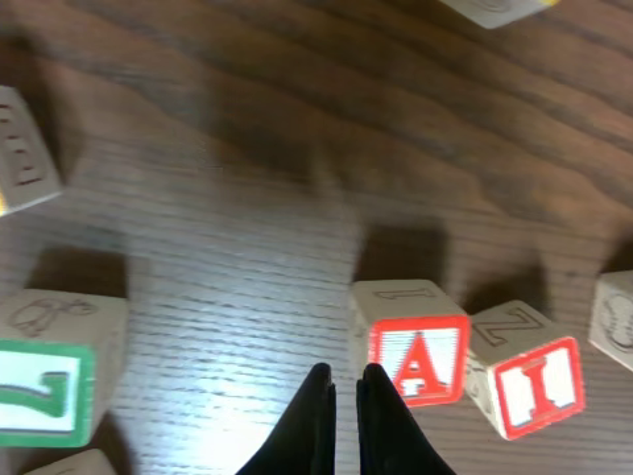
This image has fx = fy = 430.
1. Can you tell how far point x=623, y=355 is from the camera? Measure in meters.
0.147 m.
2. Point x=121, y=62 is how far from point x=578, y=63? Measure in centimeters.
14.1 cm.
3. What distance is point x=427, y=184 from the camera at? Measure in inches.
5.5 in.
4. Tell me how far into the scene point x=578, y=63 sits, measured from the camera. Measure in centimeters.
13.6 cm.
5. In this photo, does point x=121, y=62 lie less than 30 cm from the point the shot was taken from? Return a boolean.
True
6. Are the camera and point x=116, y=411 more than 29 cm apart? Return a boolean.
False
